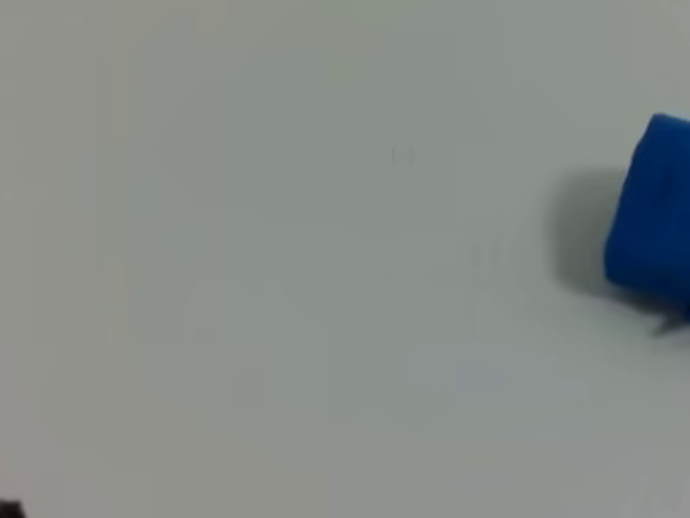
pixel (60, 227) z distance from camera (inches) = 21.1
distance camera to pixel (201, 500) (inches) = 17.1
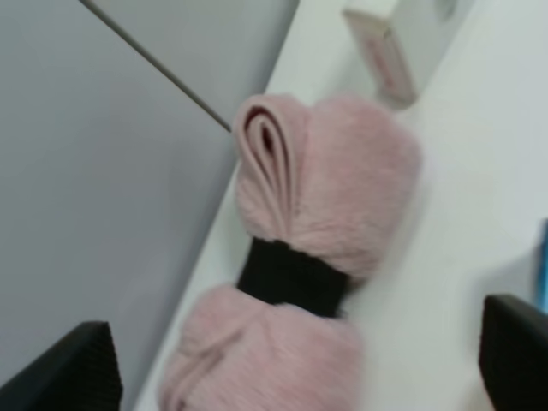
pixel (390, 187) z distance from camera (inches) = 12.9
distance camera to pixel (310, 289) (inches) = 12.6
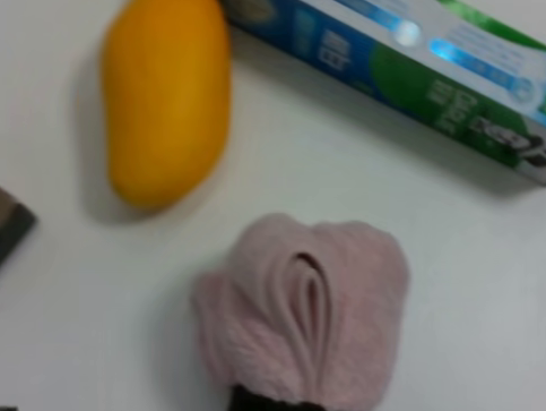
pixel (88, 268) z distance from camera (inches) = 13.5
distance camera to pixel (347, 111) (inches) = 14.9
